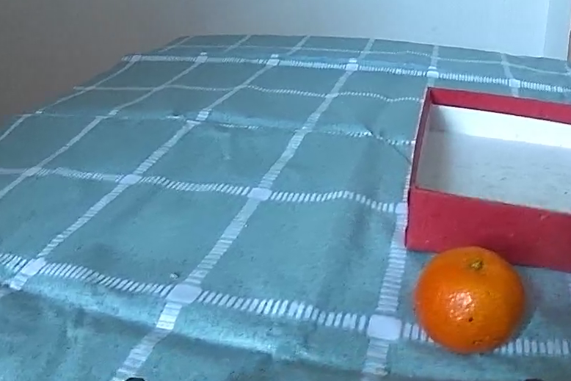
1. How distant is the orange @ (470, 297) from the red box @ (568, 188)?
Somewhere around 182 mm.
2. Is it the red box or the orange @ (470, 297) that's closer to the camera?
The closer one is the orange.
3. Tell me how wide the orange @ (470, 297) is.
43 mm wide.
